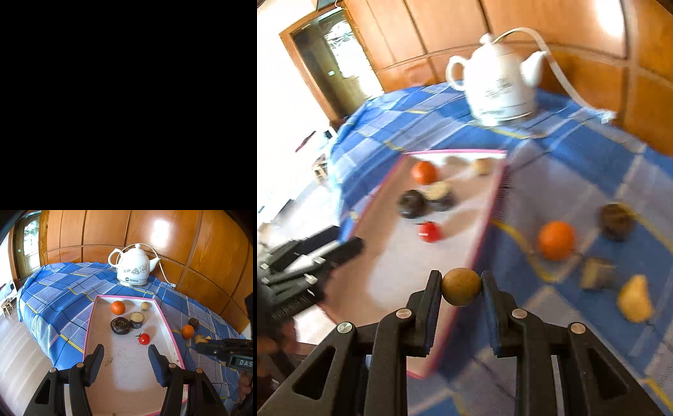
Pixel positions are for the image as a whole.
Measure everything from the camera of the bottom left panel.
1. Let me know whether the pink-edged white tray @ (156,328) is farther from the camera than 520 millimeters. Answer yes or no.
no
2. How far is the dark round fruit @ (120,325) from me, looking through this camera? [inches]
That's 8.5 inches.
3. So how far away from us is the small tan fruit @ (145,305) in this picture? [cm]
That's 29.0 centimeters.
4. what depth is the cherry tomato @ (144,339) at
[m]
Approximately 0.202 meters.
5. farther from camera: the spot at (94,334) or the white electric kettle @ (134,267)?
I think the white electric kettle @ (134,267).
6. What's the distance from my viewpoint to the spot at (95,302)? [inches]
About 10.4 inches from the camera.
